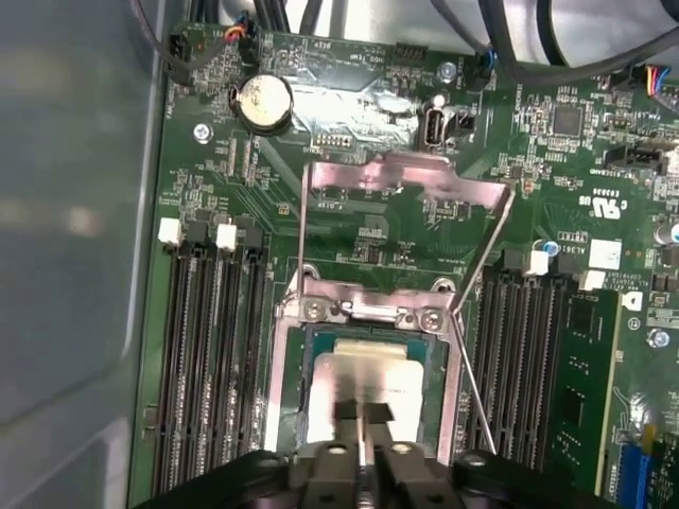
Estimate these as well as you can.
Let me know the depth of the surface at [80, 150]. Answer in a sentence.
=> From where the picture was taken, the surface at [80, 150] is about 118 mm away.
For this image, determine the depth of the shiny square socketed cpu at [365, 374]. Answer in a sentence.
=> Along the camera's viewing axis, the shiny square socketed cpu at [365, 374] is 164 mm out.
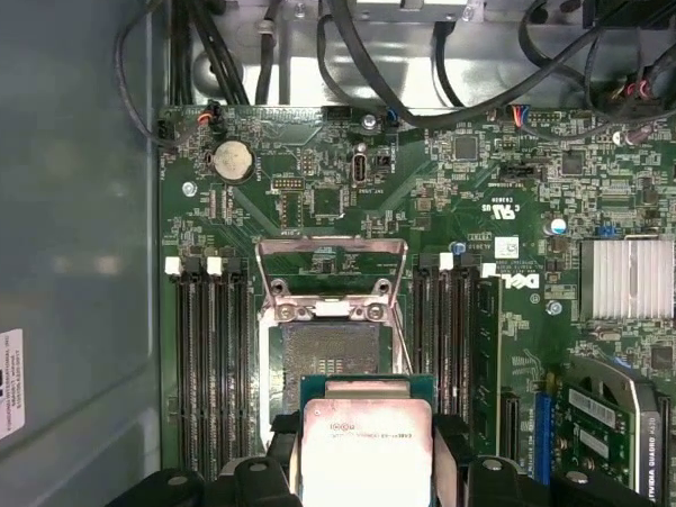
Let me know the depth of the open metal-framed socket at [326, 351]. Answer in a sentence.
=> From where the picture was taken, the open metal-framed socket at [326, 351] is about 235 mm away.
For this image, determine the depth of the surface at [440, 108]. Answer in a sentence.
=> Along the camera's viewing axis, the surface at [440, 108] is 237 mm out.
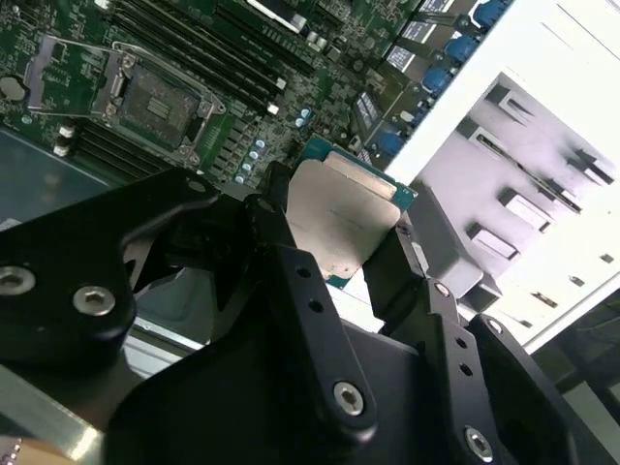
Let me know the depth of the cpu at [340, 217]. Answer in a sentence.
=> From where the picture was taken, the cpu at [340, 217] is about 142 mm away.
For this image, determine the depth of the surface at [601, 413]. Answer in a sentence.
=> Along the camera's viewing axis, the surface at [601, 413] is 1594 mm out.
